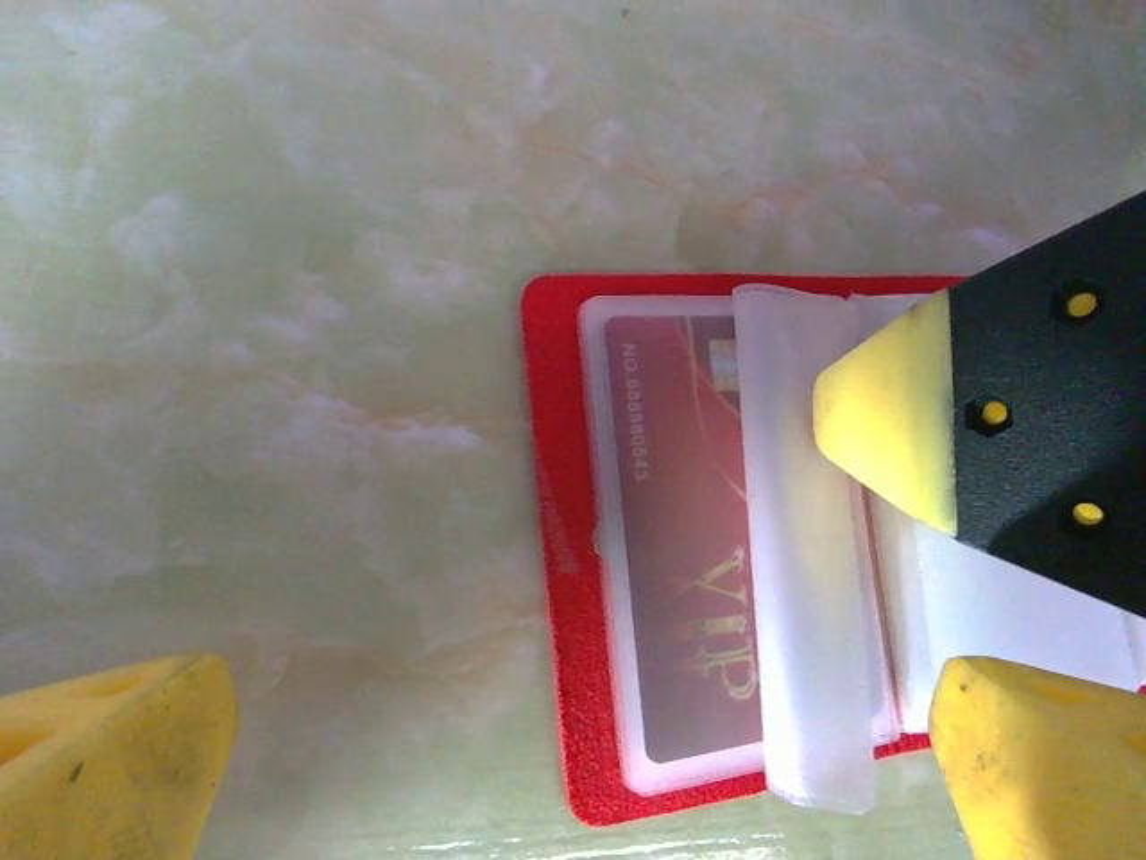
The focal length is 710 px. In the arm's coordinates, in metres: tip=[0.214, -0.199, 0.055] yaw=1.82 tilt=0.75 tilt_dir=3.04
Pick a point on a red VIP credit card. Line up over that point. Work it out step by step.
Red VIP credit card: at (658, 353)
Where the gripper would land: (513, 623)
Offset right in the picture ~ 0.026 m
Offset up in the picture ~ 0.053 m
Picture right, in the arm's axes = (cos(yaw), sin(yaw)) = (cos(1.82), sin(1.82)) = (-0.247, 0.969)
Picture up, in the arm's axes = (-sin(yaw), cos(yaw)) = (-0.969, -0.247)
Move = offset right * picture right + offset up * picture up = 0.026 * (-0.247, 0.969) + 0.053 * (-0.969, -0.247) = (-0.058, 0.012) m
New position = tip + move = (0.214, -0.199) + (-0.058, 0.012) = (0.156, -0.187) m
Length of the move = sqrt((-0.058)**2 + 0.012**2) = 0.059 m
Lined up to begin with (within 0.02 m)? 0.059 >= 0.02, so no
